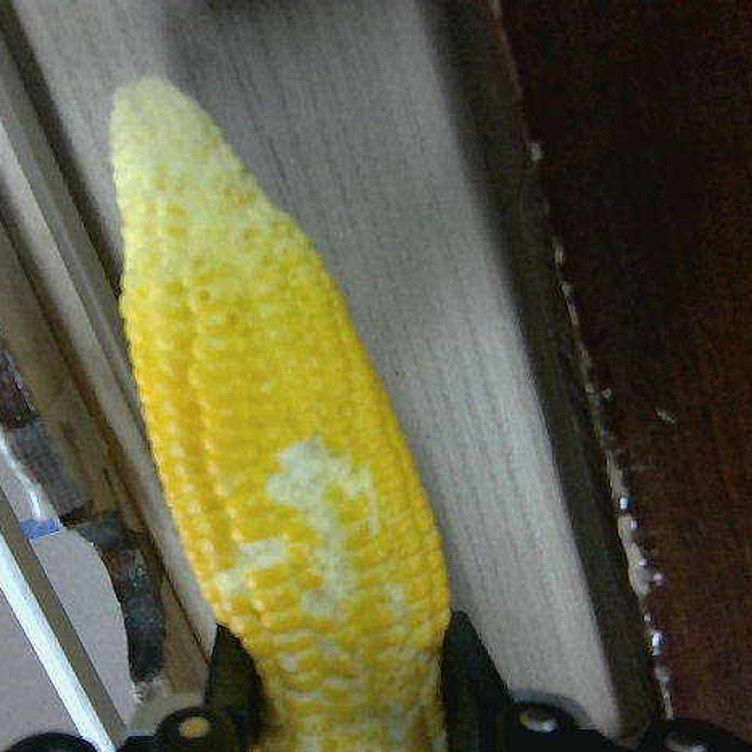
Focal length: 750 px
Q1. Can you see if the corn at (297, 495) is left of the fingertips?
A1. yes

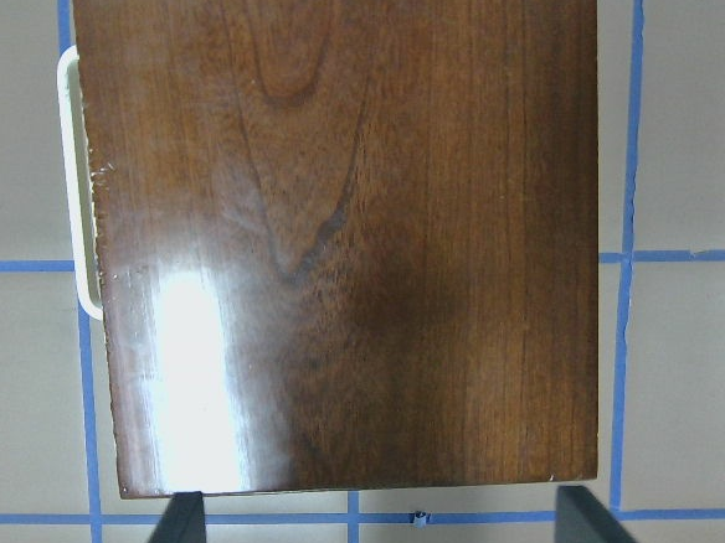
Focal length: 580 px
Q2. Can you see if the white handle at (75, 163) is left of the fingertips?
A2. yes

